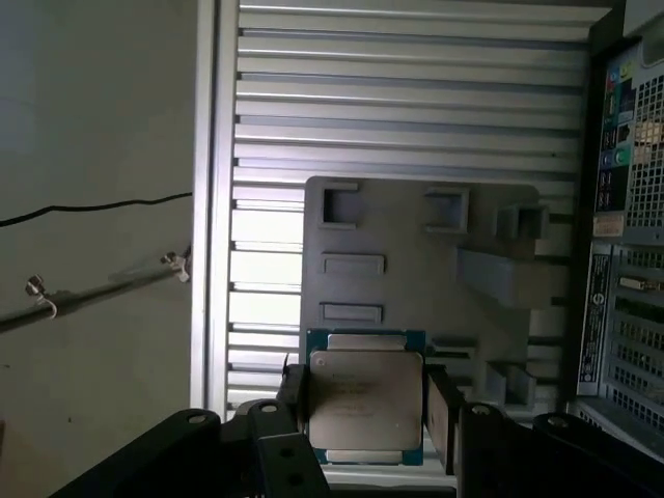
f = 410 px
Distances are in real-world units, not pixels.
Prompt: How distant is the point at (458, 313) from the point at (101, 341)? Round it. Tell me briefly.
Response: Estimated: 4 feet.

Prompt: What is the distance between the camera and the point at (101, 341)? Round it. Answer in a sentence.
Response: The point at (101, 341) sits about 4 feet away.

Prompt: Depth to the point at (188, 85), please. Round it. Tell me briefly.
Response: 4 feet from the camera.

